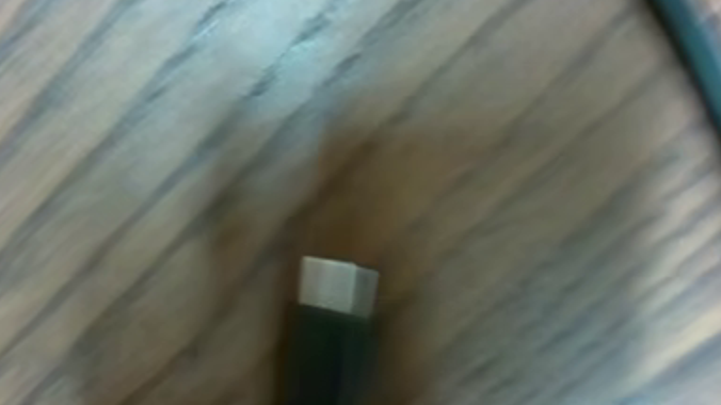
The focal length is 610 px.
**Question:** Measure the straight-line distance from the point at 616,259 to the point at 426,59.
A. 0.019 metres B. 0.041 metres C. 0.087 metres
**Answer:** B. 0.041 metres

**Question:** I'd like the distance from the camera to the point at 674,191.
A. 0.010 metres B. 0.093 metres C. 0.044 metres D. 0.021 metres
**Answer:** B. 0.093 metres

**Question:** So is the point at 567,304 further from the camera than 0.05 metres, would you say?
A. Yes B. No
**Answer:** A. Yes

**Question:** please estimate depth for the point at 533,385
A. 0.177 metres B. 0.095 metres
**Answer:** B. 0.095 metres

